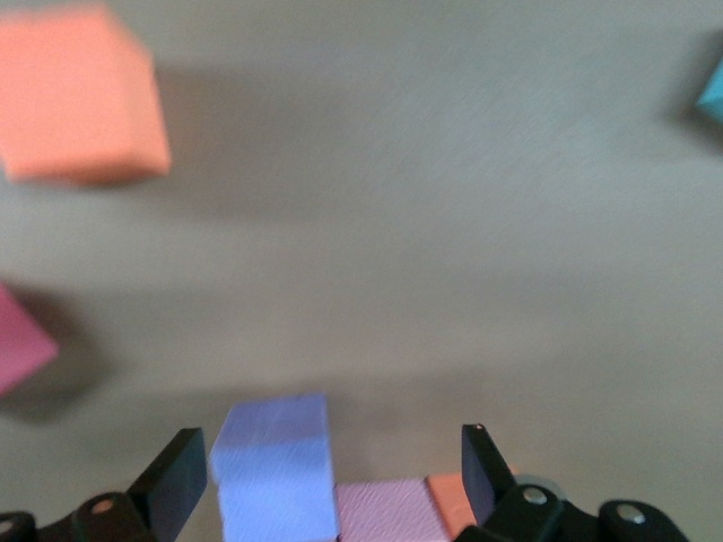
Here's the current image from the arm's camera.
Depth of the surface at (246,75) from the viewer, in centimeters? 25.2 cm
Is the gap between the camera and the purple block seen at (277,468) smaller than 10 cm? no
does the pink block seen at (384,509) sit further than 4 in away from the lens yes
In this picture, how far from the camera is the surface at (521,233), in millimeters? 283 mm
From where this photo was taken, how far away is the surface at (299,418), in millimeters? 250 mm
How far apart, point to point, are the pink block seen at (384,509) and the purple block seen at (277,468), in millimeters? 89 mm
